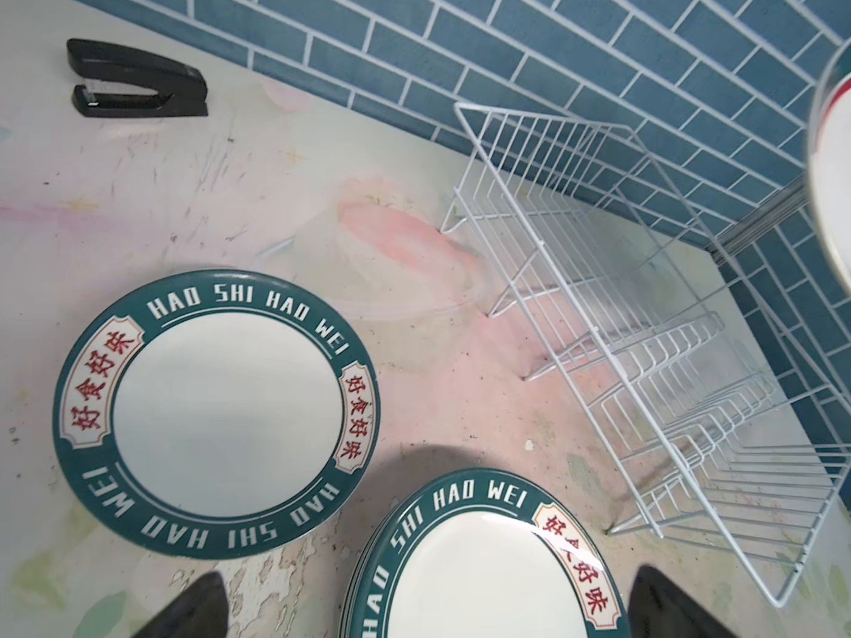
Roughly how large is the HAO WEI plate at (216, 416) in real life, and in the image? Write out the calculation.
Real span ≈ 17.4 cm
Edges: (198, 558), (234, 271)
Apparent span = √((234 - 198)² + (558 - 271)²) = 289 px
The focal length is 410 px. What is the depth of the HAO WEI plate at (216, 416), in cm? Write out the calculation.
Distance from the camera = focal length × real span / apparent span = 410 × 17.4 / 289 = 24.7 cm
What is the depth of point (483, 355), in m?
0.414
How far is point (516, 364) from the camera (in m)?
0.428
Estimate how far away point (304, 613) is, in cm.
25.3
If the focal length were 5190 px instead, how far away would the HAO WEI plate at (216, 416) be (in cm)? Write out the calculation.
Distance from the camera = focal length × real span / apparent span = 5190 × 17.4 / 289 = 312.5 cm
